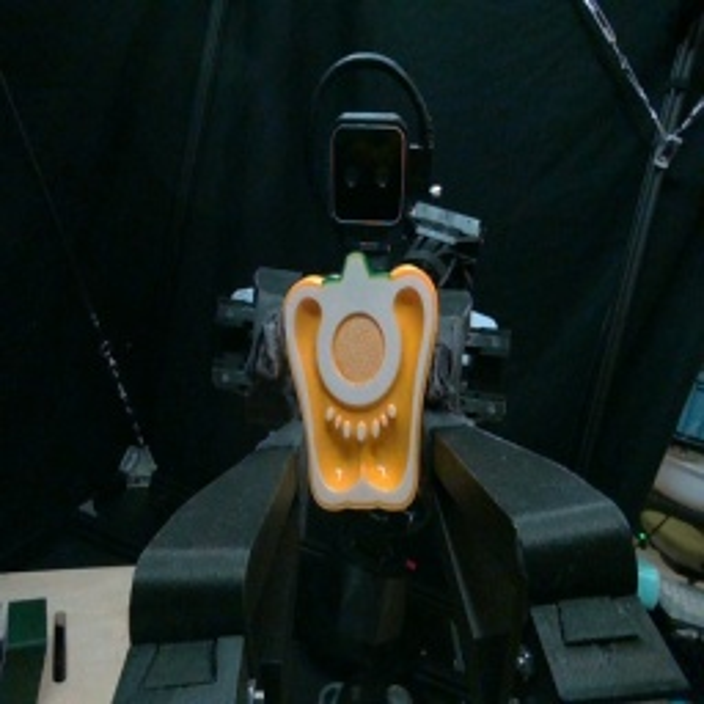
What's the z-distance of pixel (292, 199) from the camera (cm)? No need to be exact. 78 cm
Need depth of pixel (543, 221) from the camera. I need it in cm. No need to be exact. 75 cm
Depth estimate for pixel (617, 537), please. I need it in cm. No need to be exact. 7 cm
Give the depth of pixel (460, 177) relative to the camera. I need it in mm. 754 mm
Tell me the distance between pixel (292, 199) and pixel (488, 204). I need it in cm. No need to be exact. 35 cm
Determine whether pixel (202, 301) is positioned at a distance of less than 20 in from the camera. nope
